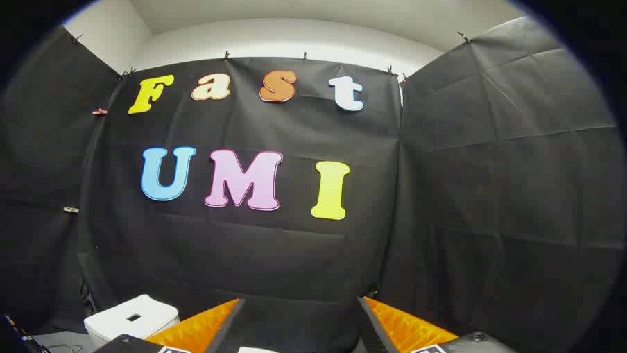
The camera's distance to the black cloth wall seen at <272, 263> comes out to 96.0 centimetres.
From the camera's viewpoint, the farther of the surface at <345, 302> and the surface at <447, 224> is the surface at <345, 302>.
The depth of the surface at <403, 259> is 92.3 centimetres.
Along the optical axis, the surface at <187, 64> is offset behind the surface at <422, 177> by 16.1 centimetres.
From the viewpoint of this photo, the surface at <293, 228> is 100.4 centimetres away.
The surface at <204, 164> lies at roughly 101.2 centimetres from the camera.
